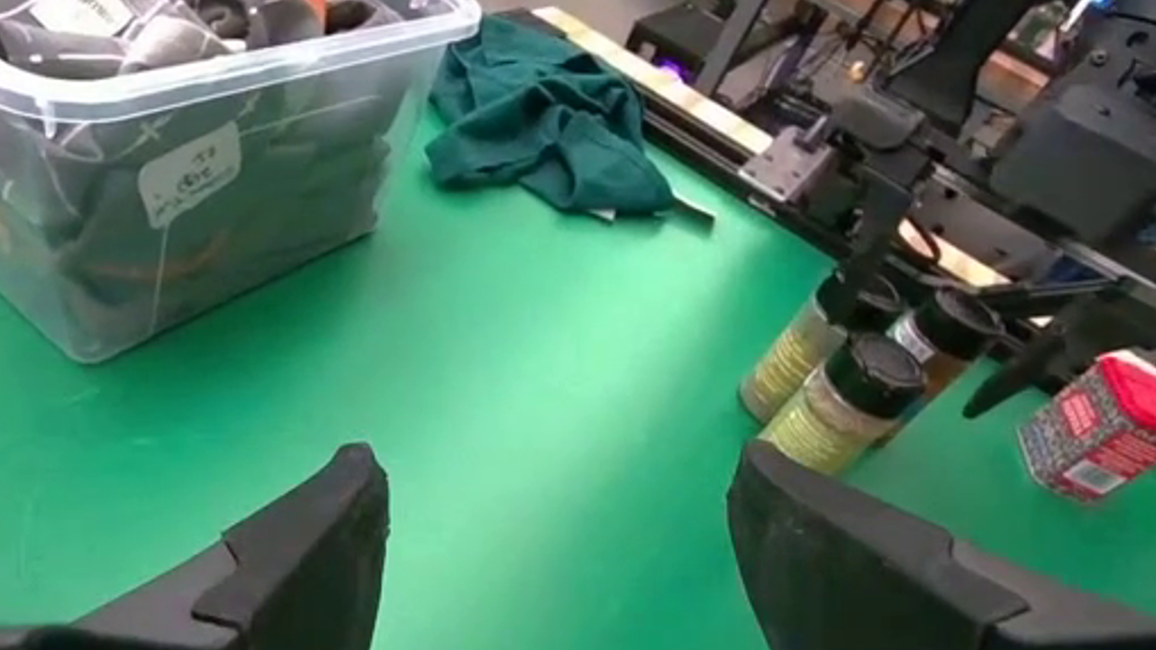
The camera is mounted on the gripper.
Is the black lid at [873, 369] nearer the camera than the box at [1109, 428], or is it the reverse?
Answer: The black lid.
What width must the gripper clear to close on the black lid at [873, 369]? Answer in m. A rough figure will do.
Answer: 0.04 meters.
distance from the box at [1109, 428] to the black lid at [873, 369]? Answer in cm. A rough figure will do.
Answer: 26 centimeters.
